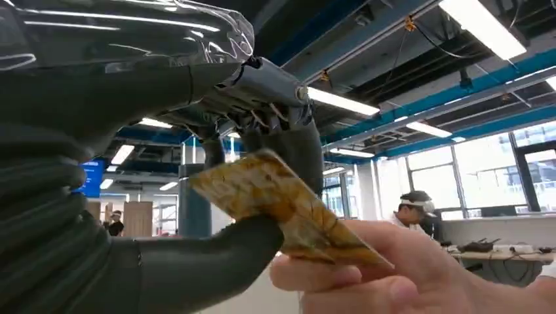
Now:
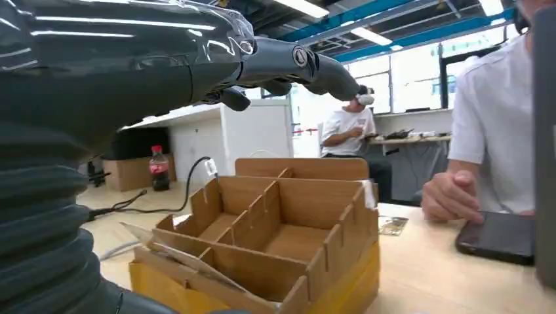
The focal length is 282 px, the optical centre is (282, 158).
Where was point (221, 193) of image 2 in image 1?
out of view
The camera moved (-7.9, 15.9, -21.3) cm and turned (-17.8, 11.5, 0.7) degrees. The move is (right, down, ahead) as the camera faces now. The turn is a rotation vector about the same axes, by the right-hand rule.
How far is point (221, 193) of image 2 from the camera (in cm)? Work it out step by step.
Same point in image 1: out of view, so can't triangulate
Depth ≈ 36.1 cm
